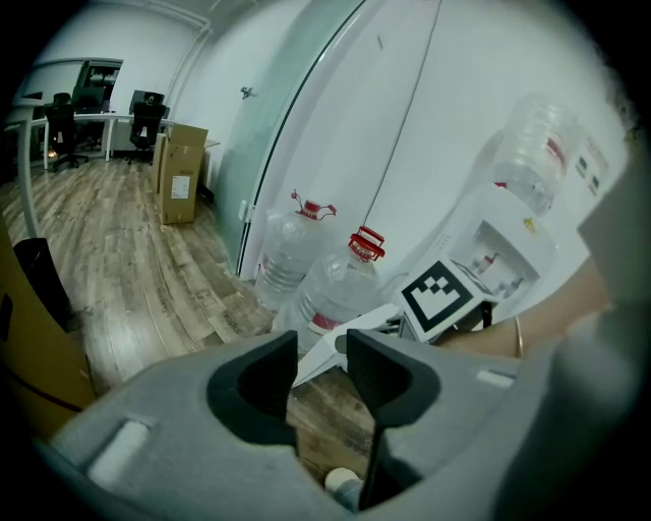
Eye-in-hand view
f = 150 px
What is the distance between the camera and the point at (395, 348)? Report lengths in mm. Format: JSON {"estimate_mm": 74}
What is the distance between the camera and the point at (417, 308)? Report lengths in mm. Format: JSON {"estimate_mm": 127}
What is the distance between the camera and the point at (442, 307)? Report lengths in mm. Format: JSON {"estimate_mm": 109}
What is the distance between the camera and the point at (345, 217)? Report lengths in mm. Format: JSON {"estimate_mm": 714}
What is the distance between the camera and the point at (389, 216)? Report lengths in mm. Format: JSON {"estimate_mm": 621}
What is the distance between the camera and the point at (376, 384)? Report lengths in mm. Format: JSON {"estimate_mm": 73}
